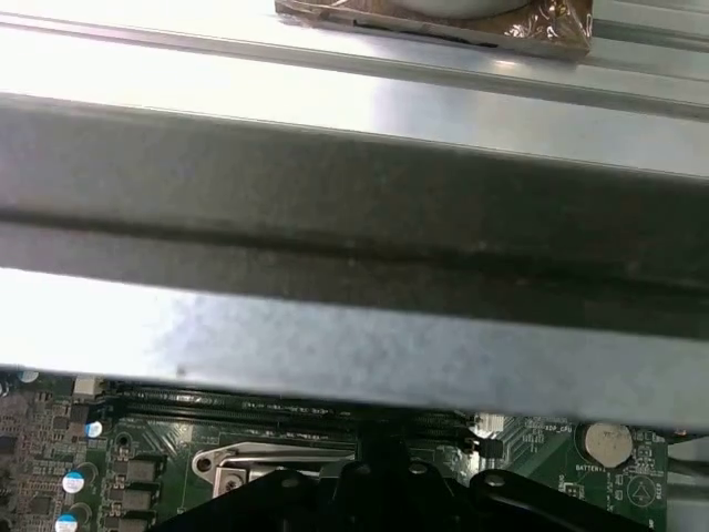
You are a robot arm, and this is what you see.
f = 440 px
depth reading for the point at [430, 493] ... 0.103 m.
the point at [374, 77] observed depth ... 0.217 m.
the point at [374, 77]–the point at [248, 494] distance ... 0.192 m.
the point at [119, 474] depth from viewpoint ... 0.167 m.
depth reading for the point at [665, 102] ... 0.228 m.
closest to lens, the point at [422, 420] or the point at [248, 494] ... The point at [248, 494].
